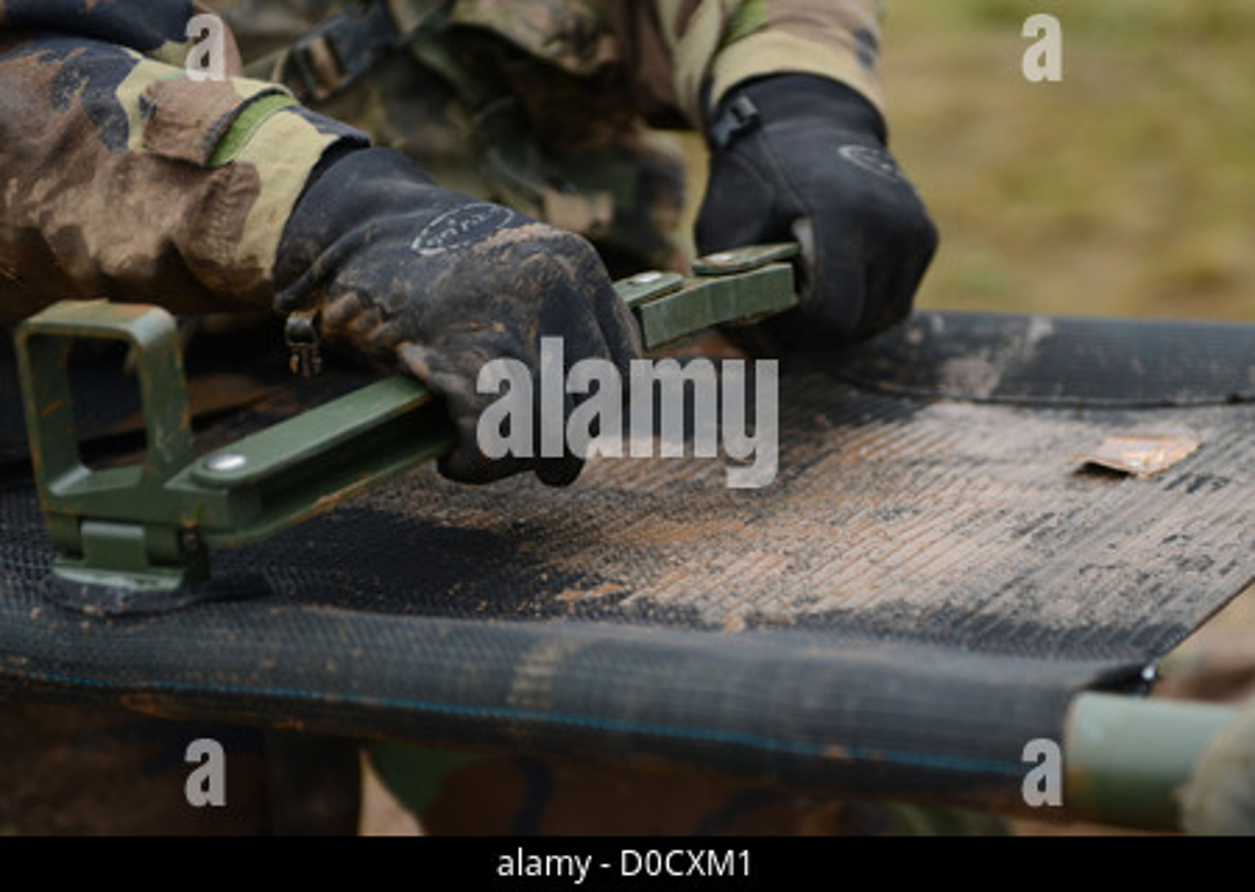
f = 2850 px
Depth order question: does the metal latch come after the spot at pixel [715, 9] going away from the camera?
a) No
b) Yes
a) No
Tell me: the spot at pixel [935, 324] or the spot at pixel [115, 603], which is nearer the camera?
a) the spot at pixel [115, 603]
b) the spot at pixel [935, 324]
a) the spot at pixel [115, 603]
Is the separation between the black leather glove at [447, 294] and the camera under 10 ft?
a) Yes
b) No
a) Yes
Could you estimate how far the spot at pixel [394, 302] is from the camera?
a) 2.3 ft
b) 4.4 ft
b) 4.4 ft
